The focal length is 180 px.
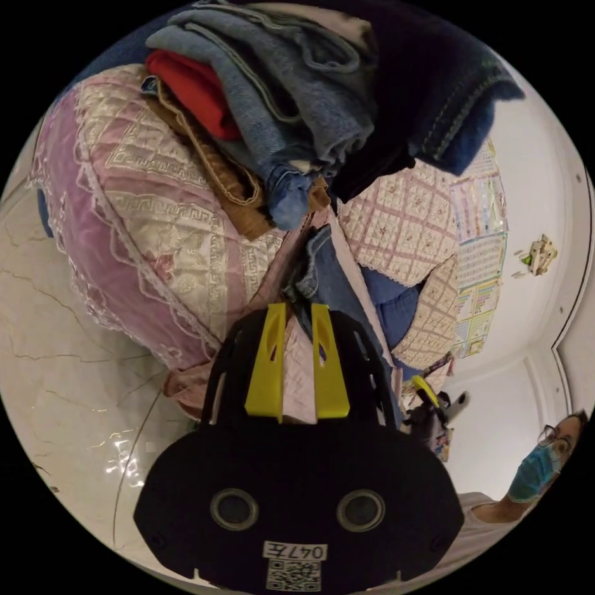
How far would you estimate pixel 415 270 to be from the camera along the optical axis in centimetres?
117.1

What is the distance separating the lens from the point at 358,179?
323 millimetres

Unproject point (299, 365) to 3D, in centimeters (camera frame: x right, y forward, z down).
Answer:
(0.3, 31.8, 12.6)

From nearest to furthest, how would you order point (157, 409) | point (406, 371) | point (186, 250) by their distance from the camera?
point (186, 250)
point (157, 409)
point (406, 371)

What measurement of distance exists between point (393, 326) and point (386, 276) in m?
0.58

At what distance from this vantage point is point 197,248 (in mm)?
224

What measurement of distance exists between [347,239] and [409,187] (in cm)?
53.5

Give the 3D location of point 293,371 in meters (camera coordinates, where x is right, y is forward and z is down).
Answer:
(-0.007, 0.302, 0.131)

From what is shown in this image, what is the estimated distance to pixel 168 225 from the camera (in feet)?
0.63

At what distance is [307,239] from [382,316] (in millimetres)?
1276

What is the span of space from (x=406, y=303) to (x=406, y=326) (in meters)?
0.23

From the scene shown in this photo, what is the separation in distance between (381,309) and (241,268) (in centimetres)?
145.5

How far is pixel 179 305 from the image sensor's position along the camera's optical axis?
20.8 centimetres

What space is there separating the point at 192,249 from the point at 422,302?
1713 millimetres

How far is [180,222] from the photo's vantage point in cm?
20.5

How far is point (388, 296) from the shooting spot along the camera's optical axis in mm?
1322

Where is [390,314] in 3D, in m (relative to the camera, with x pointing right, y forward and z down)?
(0.819, 1.447, 0.140)

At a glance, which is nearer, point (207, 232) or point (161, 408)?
point (207, 232)

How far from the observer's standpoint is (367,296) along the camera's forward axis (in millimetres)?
1196

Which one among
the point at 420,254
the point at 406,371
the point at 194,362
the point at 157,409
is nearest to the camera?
the point at 194,362

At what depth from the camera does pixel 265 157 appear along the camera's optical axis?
18.5 centimetres

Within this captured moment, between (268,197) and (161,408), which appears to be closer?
(268,197)

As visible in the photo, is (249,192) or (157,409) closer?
(249,192)
